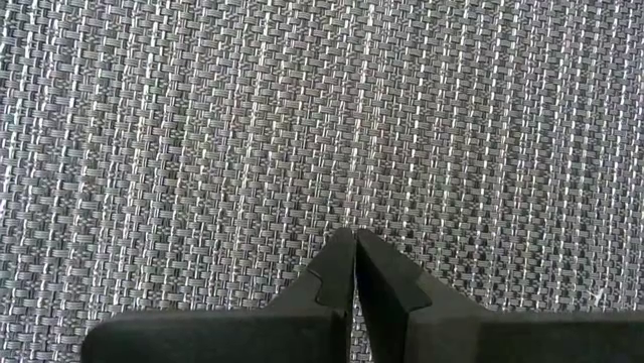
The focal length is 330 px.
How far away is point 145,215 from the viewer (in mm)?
115

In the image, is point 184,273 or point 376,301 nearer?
point 376,301

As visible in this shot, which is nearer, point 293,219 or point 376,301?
point 376,301

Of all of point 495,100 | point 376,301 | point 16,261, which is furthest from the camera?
point 495,100

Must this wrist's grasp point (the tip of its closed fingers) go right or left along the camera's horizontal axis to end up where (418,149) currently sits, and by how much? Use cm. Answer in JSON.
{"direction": "right", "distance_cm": 2.7}

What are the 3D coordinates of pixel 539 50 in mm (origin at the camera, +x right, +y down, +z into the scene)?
(91, -56, 136)

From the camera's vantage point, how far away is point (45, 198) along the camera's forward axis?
0.365 ft

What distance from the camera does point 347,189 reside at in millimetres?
124

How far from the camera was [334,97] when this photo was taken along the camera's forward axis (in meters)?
0.124

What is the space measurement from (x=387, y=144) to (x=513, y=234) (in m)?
0.065

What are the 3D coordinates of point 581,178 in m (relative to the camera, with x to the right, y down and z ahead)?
(0.110, -0.003, 0.138)

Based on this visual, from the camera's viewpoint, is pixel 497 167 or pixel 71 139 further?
pixel 497 167

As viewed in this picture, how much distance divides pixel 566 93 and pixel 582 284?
0.268ft

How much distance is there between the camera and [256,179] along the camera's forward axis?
0.120m

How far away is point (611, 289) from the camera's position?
0.457 feet

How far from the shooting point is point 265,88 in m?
0.121

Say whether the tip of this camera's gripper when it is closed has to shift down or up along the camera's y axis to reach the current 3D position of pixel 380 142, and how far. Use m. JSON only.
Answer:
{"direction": "up", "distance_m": 0.035}

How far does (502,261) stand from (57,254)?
167 millimetres

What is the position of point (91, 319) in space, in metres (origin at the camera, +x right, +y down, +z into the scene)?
(-0.082, 0.047, 0.112)

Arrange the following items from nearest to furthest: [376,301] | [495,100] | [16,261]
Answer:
[376,301] < [16,261] < [495,100]

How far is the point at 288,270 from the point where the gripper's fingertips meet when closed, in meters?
0.029

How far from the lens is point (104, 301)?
113 mm

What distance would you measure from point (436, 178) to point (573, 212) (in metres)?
0.064

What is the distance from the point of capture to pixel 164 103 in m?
0.116

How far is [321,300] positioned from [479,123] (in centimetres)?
10.6

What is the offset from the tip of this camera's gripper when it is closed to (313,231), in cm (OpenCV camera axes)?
(-1.4, -0.2, 1.3)
